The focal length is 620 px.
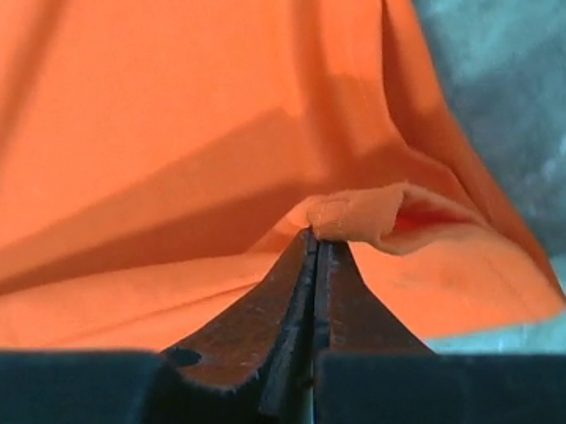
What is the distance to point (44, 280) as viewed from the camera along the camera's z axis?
0.941ft

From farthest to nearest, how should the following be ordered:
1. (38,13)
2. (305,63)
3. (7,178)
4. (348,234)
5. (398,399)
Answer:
(7,178) > (38,13) > (305,63) > (348,234) > (398,399)

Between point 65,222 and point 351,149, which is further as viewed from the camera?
point 65,222

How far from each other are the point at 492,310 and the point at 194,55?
0.145 metres

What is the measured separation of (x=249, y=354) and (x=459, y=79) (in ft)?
0.517

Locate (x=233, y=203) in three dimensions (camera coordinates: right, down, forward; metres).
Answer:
(-0.019, -0.004, 0.248)

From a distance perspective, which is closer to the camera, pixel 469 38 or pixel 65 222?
pixel 469 38

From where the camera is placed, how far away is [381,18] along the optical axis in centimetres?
20.2

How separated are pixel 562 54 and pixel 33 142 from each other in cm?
20.6

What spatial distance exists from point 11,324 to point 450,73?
0.734 feet

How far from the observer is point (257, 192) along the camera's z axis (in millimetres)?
243

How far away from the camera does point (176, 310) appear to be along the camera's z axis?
26.4 cm

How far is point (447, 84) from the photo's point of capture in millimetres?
209

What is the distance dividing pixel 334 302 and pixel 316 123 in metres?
0.135

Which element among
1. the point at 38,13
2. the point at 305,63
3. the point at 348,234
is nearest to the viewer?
the point at 348,234

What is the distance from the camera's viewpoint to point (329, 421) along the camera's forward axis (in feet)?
0.107

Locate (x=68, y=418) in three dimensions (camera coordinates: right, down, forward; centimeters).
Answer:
(-1.1, 1.1, 3.4)

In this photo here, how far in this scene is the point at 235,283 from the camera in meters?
0.251

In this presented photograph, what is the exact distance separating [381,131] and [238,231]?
0.073 meters

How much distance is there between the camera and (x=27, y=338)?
0.297 m

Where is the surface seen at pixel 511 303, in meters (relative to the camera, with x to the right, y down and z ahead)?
(0.084, 0.034, 0.223)

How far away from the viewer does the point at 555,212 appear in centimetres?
21.6

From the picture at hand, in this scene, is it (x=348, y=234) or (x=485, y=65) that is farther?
(x=485, y=65)
